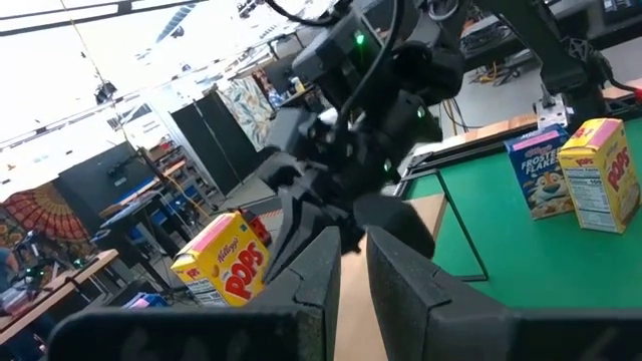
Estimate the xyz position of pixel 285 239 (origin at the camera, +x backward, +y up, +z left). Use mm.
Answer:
(-266, -45, 31)

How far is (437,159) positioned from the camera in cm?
80.9

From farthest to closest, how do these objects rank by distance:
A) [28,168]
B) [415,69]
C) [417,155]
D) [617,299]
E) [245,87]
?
1. [245,87]
2. [28,168]
3. [417,155]
4. [617,299]
5. [415,69]

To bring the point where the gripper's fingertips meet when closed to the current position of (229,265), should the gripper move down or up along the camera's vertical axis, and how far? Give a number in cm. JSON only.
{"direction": "down", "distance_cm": 5.9}

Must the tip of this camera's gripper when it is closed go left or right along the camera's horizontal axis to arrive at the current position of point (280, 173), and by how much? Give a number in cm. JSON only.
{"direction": "left", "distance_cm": 5.2}

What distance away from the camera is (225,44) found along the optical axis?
5.15 meters

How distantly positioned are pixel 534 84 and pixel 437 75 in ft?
11.09

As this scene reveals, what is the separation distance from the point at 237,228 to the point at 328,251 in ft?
0.85

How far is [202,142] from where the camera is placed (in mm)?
5166

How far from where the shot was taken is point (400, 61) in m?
0.29

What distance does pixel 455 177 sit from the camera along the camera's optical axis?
0.71 metres

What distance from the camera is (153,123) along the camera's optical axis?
4824 millimetres

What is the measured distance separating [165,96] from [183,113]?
13.58 inches

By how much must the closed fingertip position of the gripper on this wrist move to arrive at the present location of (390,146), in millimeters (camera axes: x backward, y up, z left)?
(-164, 50, -46)

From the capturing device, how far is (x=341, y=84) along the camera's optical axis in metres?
0.27

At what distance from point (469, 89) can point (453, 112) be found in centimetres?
282.0

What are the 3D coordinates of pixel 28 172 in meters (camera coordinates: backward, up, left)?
(-4.034, 0.134, 3.707)

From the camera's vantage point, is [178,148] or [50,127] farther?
[178,148]

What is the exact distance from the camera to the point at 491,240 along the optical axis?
50.0 cm

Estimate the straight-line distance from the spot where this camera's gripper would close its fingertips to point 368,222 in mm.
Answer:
97

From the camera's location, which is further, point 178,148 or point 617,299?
point 178,148

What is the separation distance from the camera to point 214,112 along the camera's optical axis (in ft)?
17.41

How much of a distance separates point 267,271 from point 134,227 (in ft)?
11.27

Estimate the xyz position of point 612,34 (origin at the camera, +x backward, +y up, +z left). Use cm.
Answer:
(-84.4, 39.1, -75.6)

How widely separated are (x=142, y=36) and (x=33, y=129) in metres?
1.89

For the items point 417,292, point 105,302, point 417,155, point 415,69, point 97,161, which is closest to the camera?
point 417,292

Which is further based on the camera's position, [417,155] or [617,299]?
[417,155]
